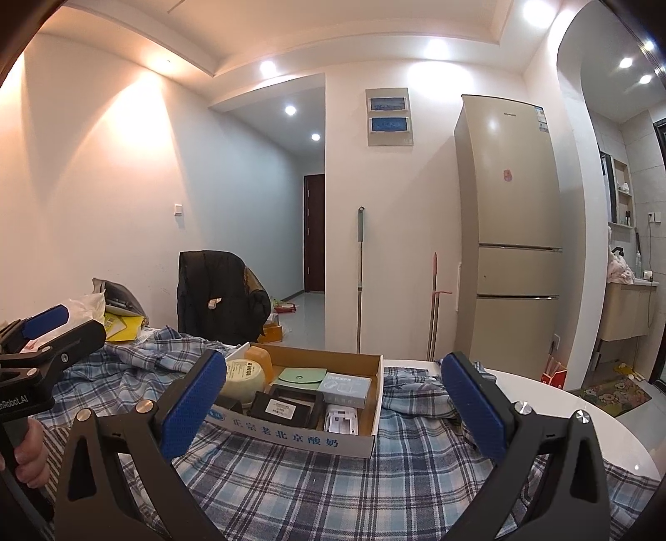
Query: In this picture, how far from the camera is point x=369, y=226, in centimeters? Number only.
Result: 170.2
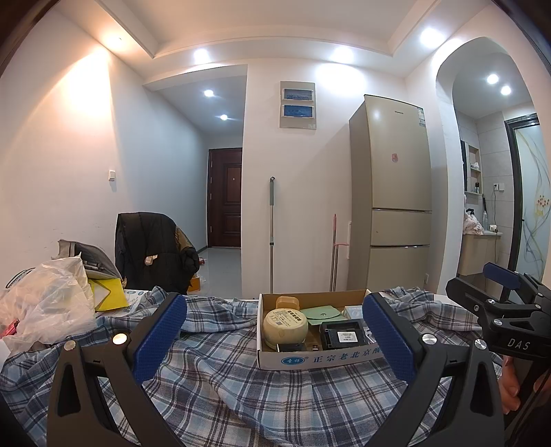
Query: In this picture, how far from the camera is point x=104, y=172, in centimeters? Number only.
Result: 139.3
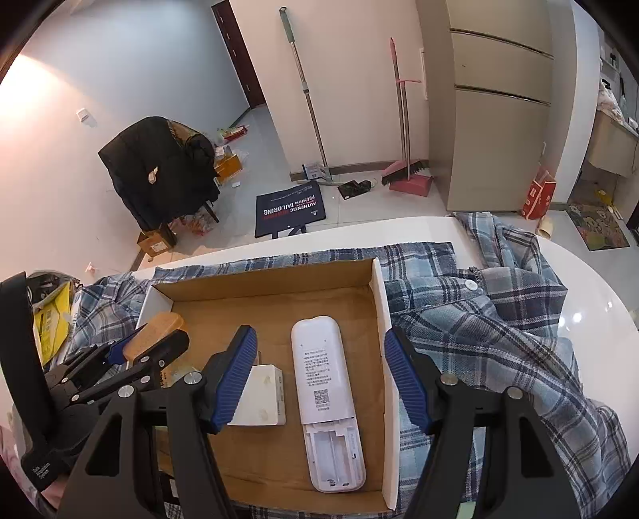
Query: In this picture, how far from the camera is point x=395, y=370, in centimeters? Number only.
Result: 9.4
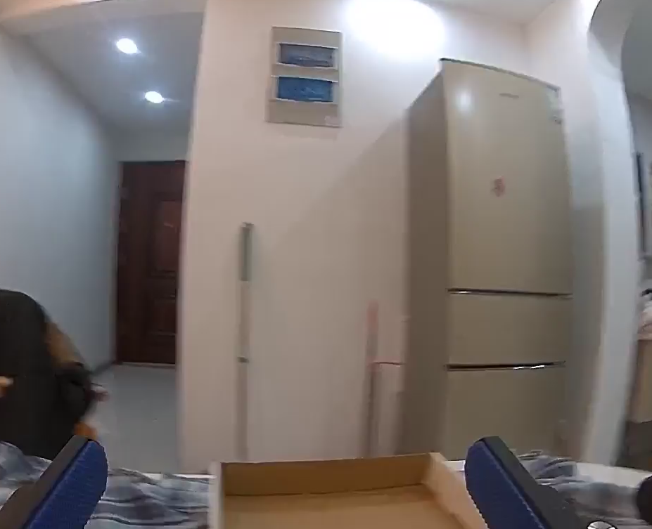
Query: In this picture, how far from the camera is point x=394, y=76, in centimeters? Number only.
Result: 187.1
